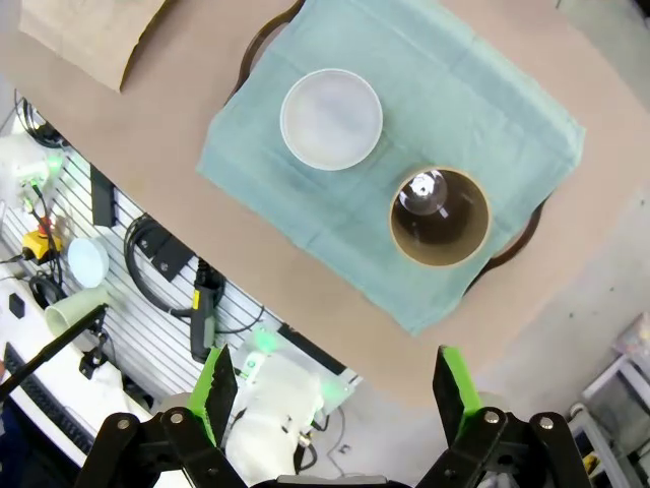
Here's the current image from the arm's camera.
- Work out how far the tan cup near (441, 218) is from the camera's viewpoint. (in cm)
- Maybe 42.8 centimetres.
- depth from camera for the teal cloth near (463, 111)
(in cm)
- Estimated at 40.4 centimetres.
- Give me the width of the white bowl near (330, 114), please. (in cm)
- Looks like 11.3 centimetres.
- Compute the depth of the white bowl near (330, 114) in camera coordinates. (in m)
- Its depth is about 0.418 metres.
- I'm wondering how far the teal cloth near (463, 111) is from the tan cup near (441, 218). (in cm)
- About 13.4 centimetres apart.
